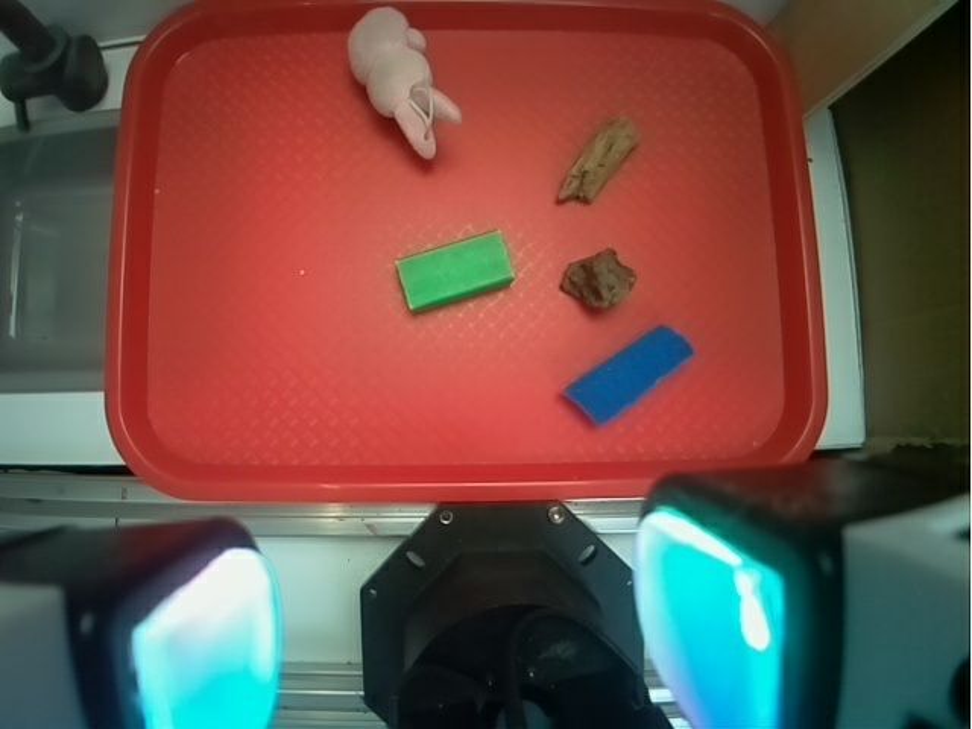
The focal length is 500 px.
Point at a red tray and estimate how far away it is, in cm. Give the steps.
Location: (230, 412)
Edges: (111, 251), (814, 251)
Apparent size = 814 - 111 = 703 px
Actual size ≈ 41.8 cm
Depth = focal length × actual size / apparent size = 500 × 41.8 / 703 = 29.7 cm
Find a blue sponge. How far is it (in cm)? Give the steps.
Location: (631, 375)
Edges: (580, 409), (685, 339)
Apparent size = √((685 - 580)² + (409 - 339)²) = 126 px
Actual size ≈ 7.7 cm
Depth = focal length × actual size / apparent size = 500 × 7.7 / 126 = 30.6 cm
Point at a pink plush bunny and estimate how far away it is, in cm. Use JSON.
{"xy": [398, 69], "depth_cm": 27.9}
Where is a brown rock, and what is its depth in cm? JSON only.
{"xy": [600, 280], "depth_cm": 27.5}
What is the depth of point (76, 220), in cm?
30.7
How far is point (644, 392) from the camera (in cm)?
29.0
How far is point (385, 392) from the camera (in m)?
0.29
